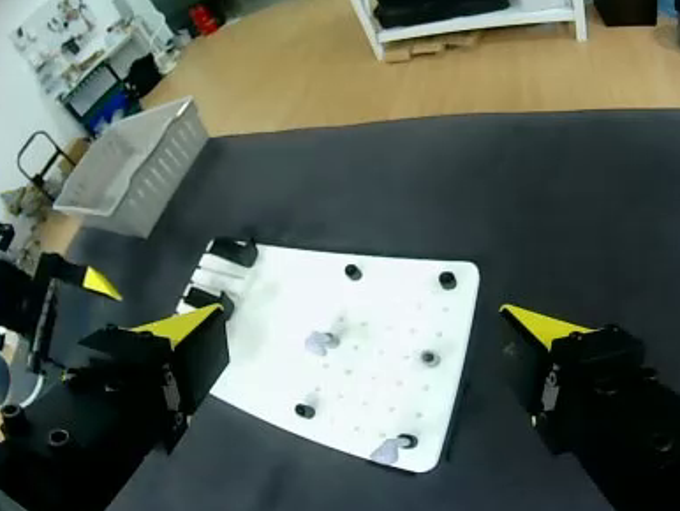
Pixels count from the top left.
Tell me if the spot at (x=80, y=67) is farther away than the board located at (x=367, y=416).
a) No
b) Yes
b)
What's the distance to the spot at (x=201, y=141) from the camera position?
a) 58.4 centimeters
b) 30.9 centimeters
a)
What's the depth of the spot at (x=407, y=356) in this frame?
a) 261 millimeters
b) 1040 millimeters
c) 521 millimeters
a)
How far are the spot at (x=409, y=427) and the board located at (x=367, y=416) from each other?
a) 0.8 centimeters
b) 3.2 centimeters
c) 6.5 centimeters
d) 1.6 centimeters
b)
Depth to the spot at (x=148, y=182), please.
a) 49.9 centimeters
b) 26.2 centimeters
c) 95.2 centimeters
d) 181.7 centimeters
a)
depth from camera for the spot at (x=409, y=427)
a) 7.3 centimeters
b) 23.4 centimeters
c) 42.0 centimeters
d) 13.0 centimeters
b)
